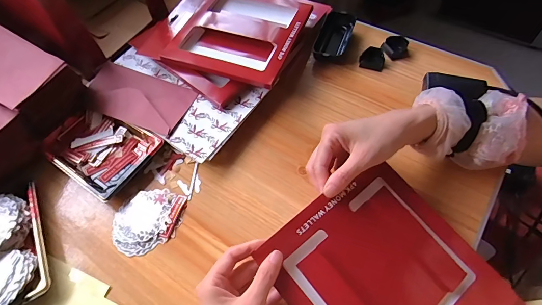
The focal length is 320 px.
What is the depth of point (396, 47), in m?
0.518
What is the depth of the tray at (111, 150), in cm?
46.7
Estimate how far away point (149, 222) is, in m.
0.412
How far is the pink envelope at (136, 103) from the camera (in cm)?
49.1
